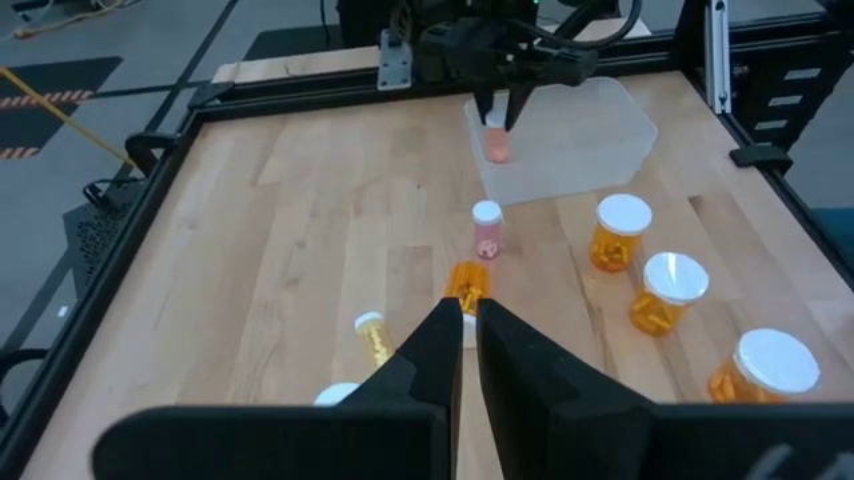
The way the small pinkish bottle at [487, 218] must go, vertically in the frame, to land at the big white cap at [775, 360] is down.
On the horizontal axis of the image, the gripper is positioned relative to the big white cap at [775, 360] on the left.
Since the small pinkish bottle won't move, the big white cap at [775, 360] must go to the left in the image to meet it.
